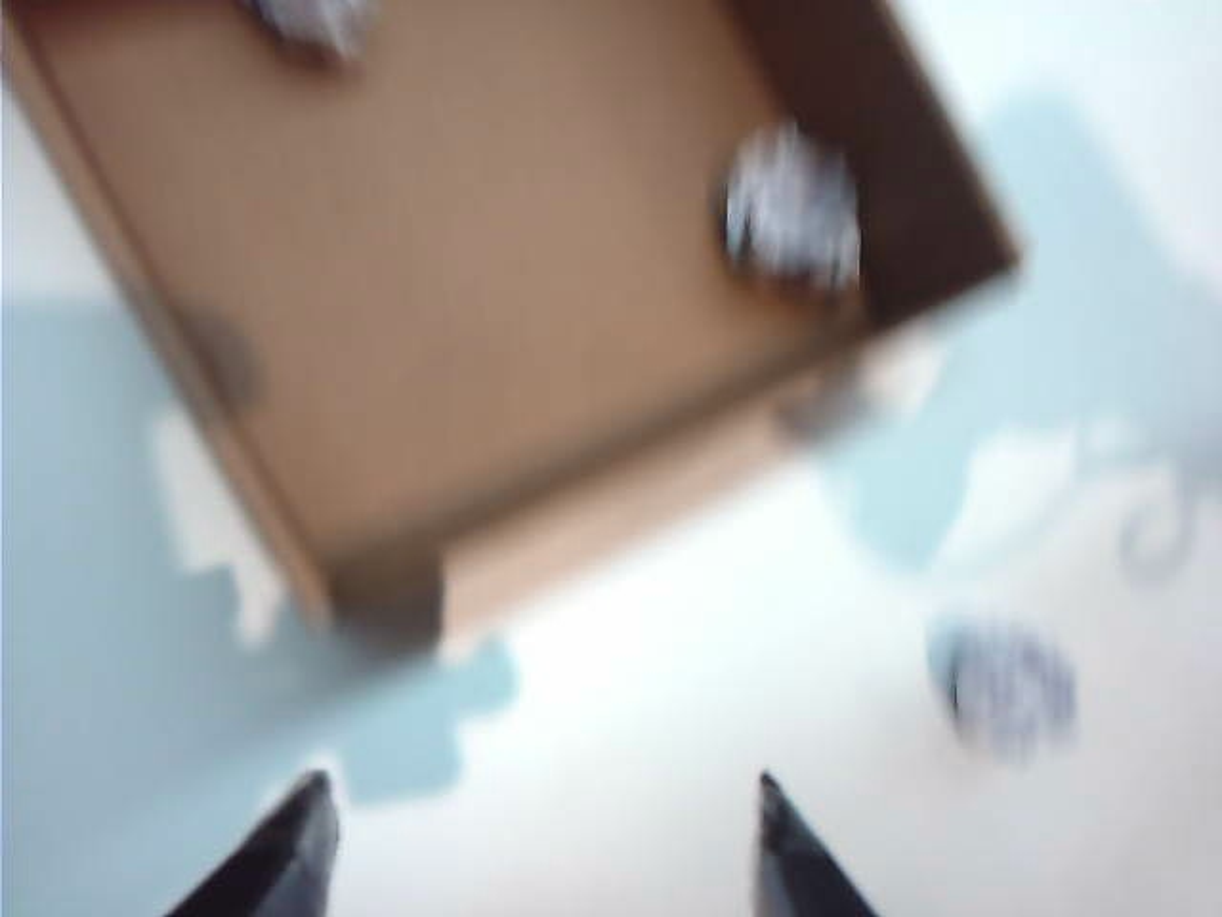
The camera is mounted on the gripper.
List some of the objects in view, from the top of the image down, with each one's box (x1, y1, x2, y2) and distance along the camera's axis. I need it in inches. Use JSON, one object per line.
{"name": "brown cardboard box", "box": [6, 0, 1014, 609], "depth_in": 9.5}
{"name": "crumpled silver foil ball", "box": [724, 122, 859, 292], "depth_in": 10.5}

